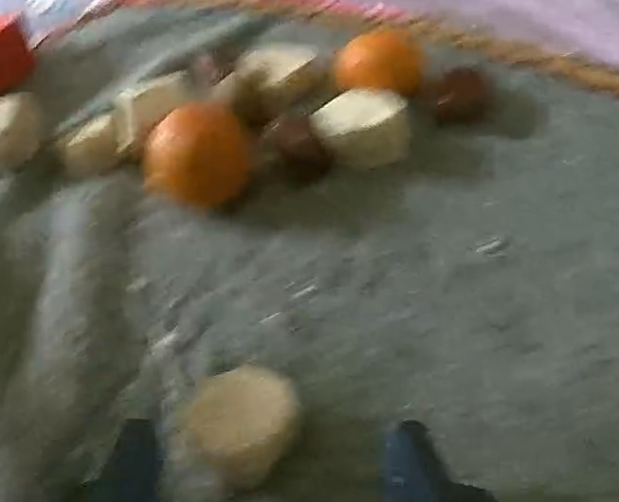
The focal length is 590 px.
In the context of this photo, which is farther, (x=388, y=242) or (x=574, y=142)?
(x=574, y=142)

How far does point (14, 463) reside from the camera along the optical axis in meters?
0.14

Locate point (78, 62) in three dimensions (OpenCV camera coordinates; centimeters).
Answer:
(-11.9, -10.1, 27.9)

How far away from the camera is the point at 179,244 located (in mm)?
188

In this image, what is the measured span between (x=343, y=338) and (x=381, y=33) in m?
0.12

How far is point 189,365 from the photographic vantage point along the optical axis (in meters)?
0.16

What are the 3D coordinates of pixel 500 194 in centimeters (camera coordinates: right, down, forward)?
(6.5, -2.0, 19.1)

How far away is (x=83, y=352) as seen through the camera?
162 mm

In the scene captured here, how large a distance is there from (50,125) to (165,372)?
0.15m

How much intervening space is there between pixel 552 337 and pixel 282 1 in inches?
8.49

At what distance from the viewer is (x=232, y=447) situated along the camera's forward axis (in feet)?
0.41

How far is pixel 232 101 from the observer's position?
0.21 meters

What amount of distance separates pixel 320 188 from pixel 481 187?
5.5 centimetres

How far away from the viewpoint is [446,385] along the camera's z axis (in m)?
0.15

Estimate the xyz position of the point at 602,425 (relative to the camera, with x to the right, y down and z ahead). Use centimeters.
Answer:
(7.8, 4.5, 13.6)

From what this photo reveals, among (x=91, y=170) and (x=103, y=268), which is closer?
(x=103, y=268)

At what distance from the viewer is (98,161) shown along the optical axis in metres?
0.21

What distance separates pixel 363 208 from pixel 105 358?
0.09 meters

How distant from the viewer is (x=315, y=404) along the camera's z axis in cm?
14.8

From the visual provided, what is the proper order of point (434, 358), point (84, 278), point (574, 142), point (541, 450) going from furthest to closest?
point (574, 142), point (84, 278), point (434, 358), point (541, 450)

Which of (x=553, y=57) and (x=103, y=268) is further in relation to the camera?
(x=553, y=57)

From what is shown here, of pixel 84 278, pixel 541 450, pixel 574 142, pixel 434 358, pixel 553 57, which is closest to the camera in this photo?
pixel 541 450

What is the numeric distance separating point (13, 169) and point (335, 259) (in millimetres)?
141
